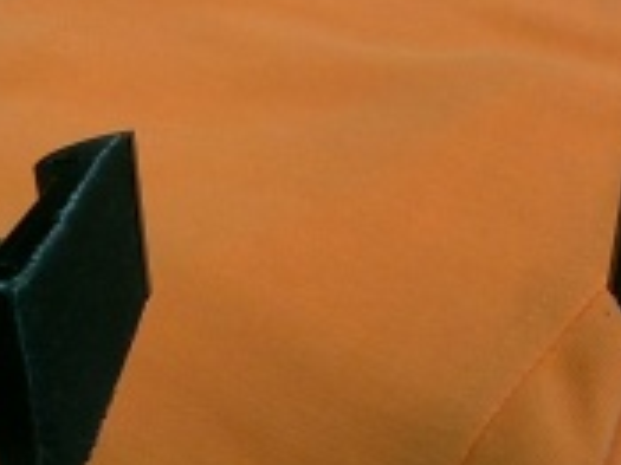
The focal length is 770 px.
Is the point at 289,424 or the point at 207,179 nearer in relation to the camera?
the point at 289,424

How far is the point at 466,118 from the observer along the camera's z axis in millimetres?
204

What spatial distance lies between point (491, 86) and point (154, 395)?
0.395 feet

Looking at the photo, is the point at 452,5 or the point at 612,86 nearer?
the point at 612,86

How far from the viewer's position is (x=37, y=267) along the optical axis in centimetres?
7.7

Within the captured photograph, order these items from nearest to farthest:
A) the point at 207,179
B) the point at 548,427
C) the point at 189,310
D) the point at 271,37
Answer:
the point at 548,427 → the point at 189,310 → the point at 207,179 → the point at 271,37

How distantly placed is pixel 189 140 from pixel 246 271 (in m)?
0.048

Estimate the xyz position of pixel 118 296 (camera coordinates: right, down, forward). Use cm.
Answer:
(-2.5, 0.8, 10.1)

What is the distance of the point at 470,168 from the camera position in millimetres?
195

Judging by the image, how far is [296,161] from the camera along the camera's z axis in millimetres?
202

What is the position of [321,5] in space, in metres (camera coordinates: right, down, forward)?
(0.003, -0.071, 0.241)

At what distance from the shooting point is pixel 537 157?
19.4cm

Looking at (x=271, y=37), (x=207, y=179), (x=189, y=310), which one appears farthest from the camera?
(x=271, y=37)

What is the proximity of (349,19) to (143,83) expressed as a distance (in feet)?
0.214

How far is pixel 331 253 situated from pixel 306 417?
0.134ft

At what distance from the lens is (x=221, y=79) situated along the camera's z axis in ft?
0.735

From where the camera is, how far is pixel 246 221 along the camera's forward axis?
7.58 inches

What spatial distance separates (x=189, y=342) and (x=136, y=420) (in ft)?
0.068

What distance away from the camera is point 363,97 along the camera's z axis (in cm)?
21.4

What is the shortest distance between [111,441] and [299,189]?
7.6 cm

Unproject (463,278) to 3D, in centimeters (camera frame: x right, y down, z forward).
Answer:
(3.5, 1.1, 17.6)

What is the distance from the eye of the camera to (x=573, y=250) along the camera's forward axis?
178mm

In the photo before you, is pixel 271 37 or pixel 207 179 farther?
pixel 271 37
